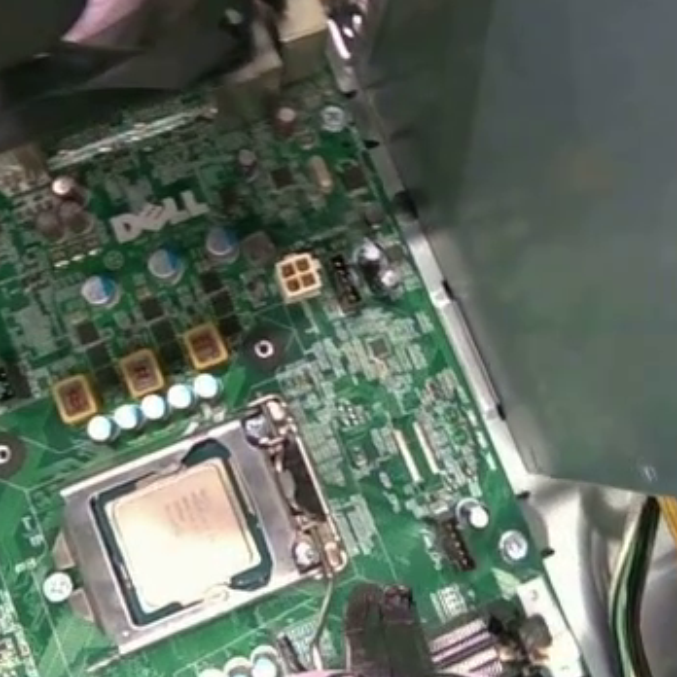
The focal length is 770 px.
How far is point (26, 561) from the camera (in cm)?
20.1
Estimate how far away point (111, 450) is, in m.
0.208
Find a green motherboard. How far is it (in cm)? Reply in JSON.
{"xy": [209, 279], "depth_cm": 21.7}
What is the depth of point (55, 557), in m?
0.202
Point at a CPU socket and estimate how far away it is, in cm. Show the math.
Location: (205, 526)
Edge pixels: (77, 570), (315, 480)
Size in pixels = sqrt((315 - 77)^2 + (570 - 480)^2) = 254 px
Actual size ≈ 6.7 cm
Distance = focal length * actual size / size in pixels = 770 * 6.7 / 254 = 20.3 cm
